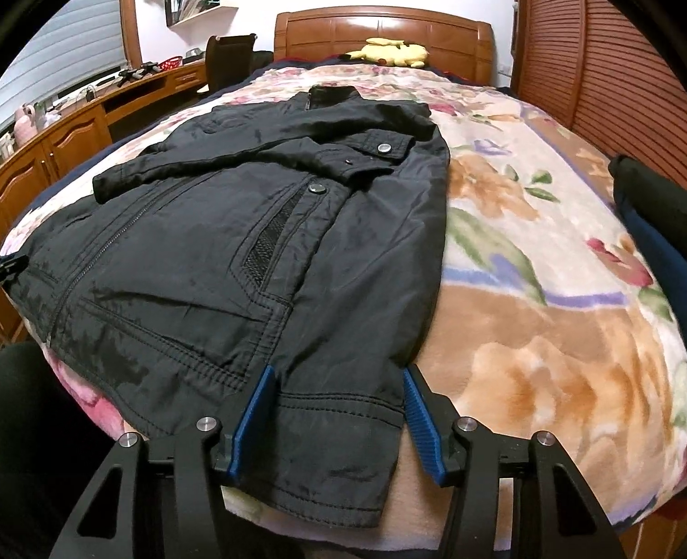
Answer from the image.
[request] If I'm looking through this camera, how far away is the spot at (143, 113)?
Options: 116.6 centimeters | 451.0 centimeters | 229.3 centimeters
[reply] 116.6 centimeters
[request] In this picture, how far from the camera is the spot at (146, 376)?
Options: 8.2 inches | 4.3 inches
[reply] 4.3 inches
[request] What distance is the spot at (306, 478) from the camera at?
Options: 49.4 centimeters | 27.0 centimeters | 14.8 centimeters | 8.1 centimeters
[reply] 8.1 centimeters
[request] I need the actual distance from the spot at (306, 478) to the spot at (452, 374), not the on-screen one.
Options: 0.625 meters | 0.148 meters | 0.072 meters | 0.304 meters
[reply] 0.072 meters
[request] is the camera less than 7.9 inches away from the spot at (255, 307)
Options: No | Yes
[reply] Yes
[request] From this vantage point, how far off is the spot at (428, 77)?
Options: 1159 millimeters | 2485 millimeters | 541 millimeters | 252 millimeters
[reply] 1159 millimeters
